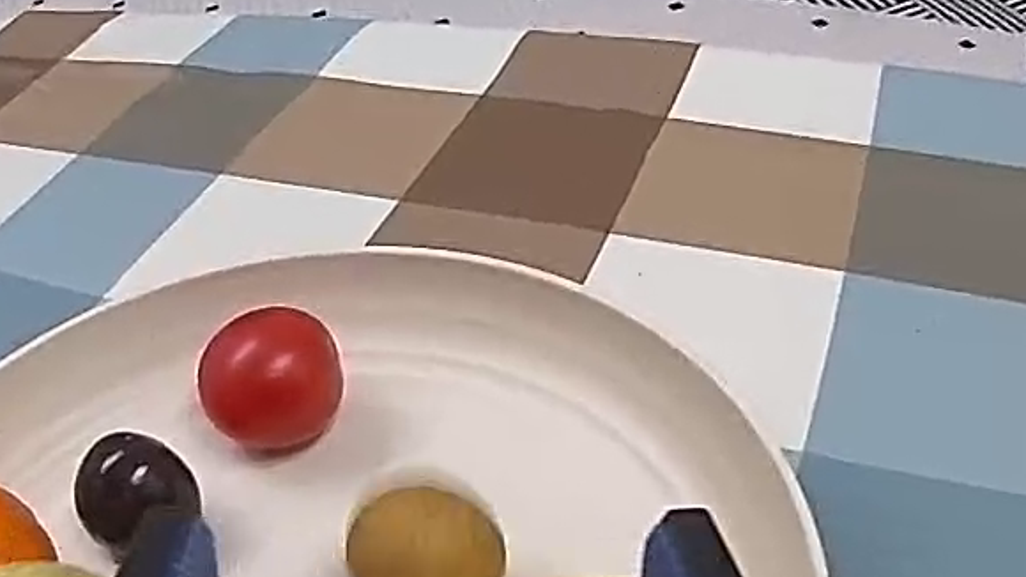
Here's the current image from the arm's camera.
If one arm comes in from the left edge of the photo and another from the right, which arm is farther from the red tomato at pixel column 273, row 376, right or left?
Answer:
right
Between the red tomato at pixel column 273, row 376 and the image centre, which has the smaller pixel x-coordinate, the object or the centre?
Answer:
the object
